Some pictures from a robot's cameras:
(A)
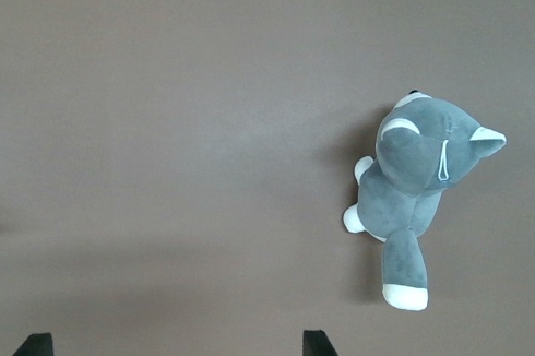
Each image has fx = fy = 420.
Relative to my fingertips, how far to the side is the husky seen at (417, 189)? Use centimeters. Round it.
Should be 27cm to the right.
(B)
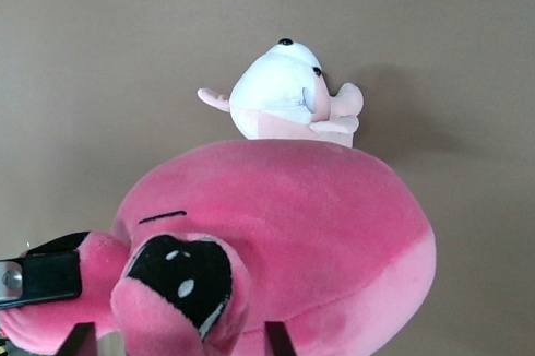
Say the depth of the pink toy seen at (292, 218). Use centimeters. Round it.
19cm.
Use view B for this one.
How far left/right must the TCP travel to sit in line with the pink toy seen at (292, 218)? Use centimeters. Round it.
5cm to the right or so.
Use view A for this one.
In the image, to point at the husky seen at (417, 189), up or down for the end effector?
That's a move up.
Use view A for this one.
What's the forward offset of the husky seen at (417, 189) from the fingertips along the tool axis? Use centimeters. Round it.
34cm.
